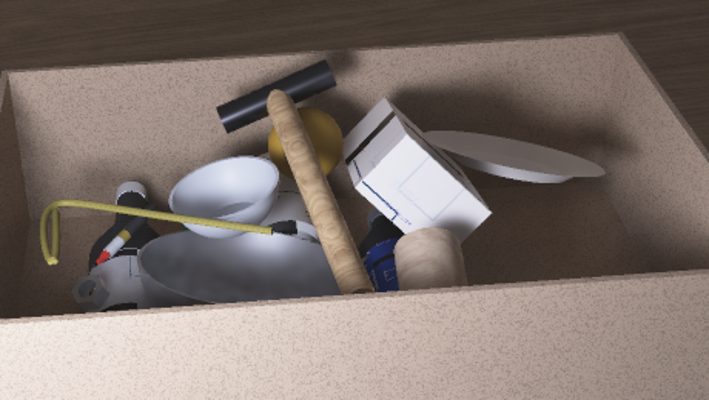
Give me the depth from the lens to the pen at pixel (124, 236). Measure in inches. 45.3 inches
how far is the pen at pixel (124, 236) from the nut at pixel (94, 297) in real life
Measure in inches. 3.4 inches
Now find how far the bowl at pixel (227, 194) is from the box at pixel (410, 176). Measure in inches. 7.3 inches
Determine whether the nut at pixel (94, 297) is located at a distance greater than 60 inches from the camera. No
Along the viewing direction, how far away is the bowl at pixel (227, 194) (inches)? 47.1 inches
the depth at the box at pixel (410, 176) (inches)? 43.6 inches
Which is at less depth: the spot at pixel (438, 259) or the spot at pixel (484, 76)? The spot at pixel (438, 259)
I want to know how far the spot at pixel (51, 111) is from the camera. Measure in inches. 49.8 inches
